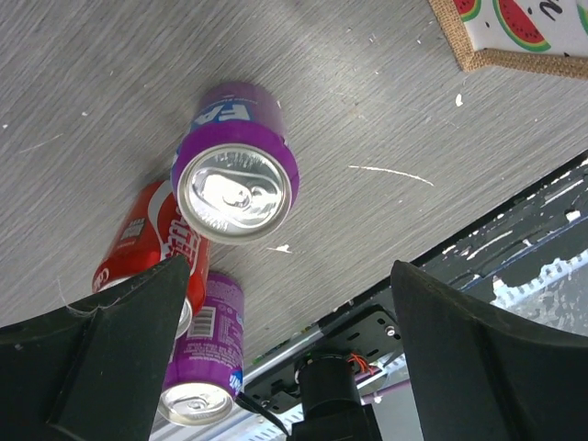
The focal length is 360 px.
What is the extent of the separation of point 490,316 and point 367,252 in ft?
0.86

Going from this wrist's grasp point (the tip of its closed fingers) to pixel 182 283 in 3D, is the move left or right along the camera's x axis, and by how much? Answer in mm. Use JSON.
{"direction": "left", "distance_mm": 42}

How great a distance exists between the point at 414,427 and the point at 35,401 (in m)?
0.56

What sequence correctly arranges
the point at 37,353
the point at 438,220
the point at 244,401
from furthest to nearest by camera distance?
1. the point at 244,401
2. the point at 438,220
3. the point at 37,353

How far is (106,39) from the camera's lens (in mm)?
229

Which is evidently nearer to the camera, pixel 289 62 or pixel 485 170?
pixel 289 62

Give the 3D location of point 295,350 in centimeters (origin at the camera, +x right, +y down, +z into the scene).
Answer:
(0.2, 14.7, 41.1)

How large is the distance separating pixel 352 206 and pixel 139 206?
0.17 metres

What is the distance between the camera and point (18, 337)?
0.06m

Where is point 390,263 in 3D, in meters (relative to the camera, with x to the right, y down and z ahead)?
(0.096, 0.041, 0.357)

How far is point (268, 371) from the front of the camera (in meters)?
0.42

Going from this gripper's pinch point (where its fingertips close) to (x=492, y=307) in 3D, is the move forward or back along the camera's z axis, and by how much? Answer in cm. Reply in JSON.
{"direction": "back", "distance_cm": 5.5}

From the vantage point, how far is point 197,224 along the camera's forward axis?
0.578 feet

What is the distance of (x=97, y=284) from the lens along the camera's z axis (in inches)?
7.95

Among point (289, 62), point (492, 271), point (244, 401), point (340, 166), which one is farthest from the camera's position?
point (244, 401)

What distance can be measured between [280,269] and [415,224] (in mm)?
134

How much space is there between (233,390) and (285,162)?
179mm

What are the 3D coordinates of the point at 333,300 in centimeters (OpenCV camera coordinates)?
(4.2, 8.2, 37.6)

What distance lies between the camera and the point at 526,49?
0.670 ft

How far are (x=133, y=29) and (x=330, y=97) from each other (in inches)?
5.44

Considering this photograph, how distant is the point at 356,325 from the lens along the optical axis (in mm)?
391

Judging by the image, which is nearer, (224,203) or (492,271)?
(224,203)

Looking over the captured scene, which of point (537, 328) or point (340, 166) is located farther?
point (340, 166)

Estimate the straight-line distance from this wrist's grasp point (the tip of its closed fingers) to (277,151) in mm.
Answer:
54

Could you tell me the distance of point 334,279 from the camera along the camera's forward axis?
0.36 meters

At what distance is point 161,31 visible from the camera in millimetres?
230

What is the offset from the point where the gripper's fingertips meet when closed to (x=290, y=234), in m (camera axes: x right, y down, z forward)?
(-0.001, -0.006, 0.176)
